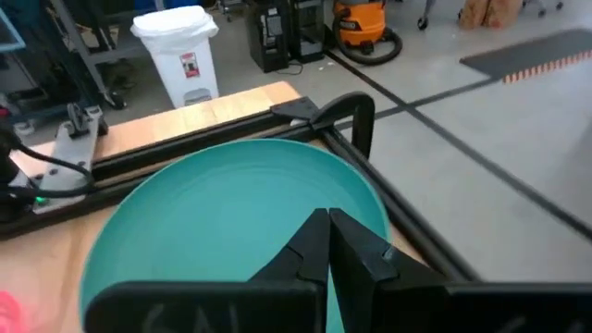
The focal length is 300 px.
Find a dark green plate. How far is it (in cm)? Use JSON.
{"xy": [204, 223], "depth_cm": 29.8}
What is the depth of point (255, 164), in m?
0.336
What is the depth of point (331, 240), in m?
0.088
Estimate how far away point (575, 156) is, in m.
1.622
